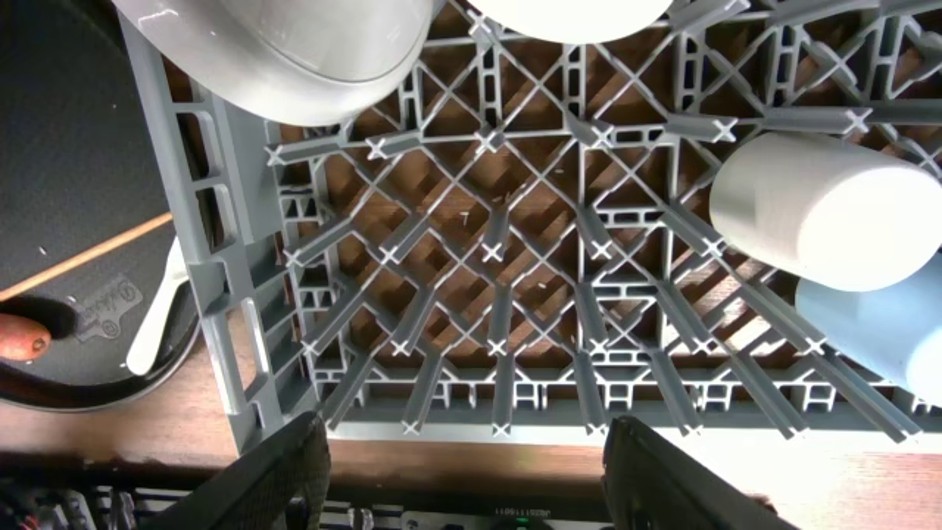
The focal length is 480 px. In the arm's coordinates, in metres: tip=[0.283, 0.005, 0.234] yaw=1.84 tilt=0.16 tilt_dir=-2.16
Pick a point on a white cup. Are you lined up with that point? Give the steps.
White cup: pixel (826, 206)
Where the gripper would land: (500, 250)
Offset right in the picture ~ 0.129 m
Offset up in the picture ~ 0.028 m
Picture right, in the arm's axes = (cos(yaw), sin(yaw)) = (cos(1.84), sin(1.84)) = (-0.266, 0.964)
Picture up, in the arm's axes = (-sin(yaw), cos(yaw)) = (-0.964, -0.266)
Move = offset right * picture right + offset up * picture up = 0.129 * (-0.266, 0.964) + 0.028 * (-0.964, -0.266) = (-0.061, 0.117) m
New position = tip + move = (0.283, 0.005) + (-0.061, 0.117) = (0.222, 0.122) m
Length of the move = sqrt((-0.061)**2 + 0.117**2) = 0.132 m
Lined up (within 0.02 m)? 0.132 >= 0.02, so no
